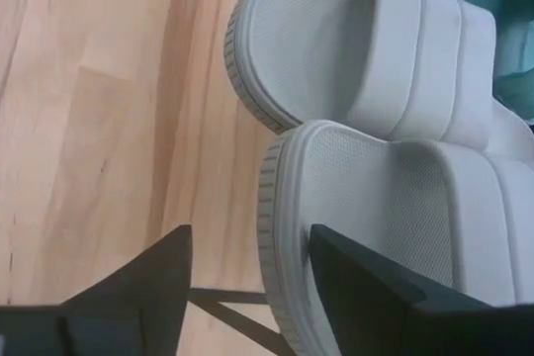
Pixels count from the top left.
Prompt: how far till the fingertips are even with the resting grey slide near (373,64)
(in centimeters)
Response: Something like 5.8 cm.

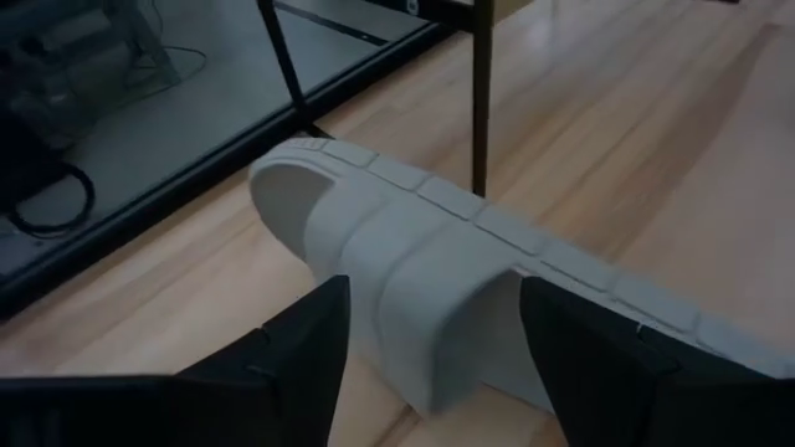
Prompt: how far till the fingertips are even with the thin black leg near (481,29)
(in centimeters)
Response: Something like 7.9 cm.

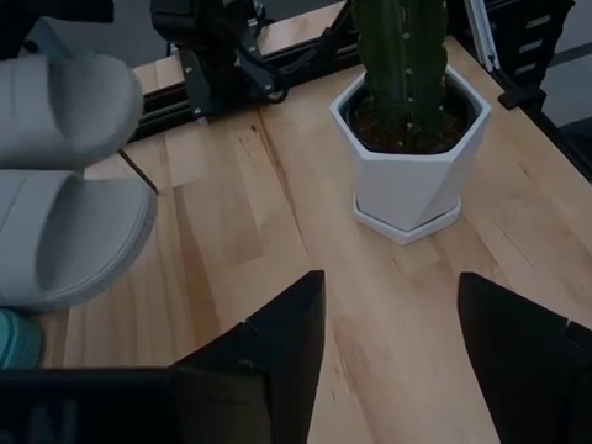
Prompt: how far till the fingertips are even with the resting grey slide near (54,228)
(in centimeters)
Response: Something like 16.6 cm.

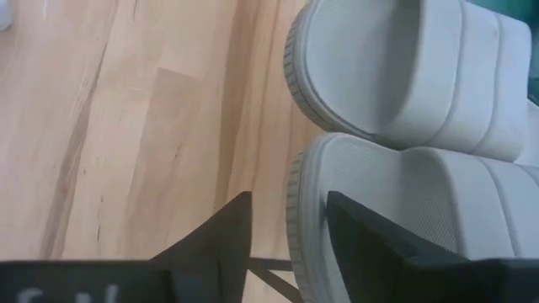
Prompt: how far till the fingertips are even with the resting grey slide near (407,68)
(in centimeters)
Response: Something like 5.6 cm.

